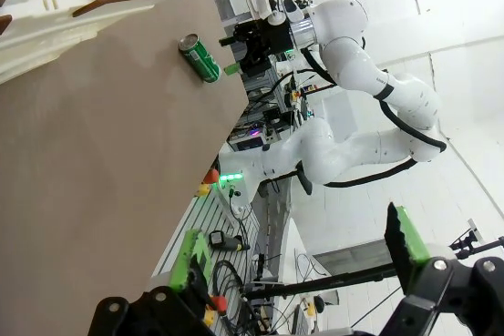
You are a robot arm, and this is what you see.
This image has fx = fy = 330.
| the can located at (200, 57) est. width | 55 mm |
